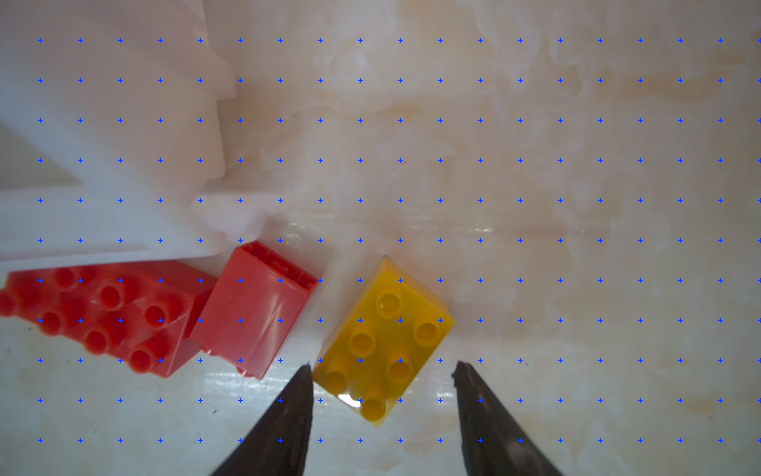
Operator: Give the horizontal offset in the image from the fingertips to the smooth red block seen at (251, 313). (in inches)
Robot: left: 1.9 in
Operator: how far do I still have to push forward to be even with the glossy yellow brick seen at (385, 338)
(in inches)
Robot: around 0.3 in
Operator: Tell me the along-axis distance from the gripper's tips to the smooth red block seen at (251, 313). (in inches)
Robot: around 0.5 in
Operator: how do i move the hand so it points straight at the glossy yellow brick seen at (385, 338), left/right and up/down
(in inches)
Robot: right: 0.0 in / up: 0.5 in
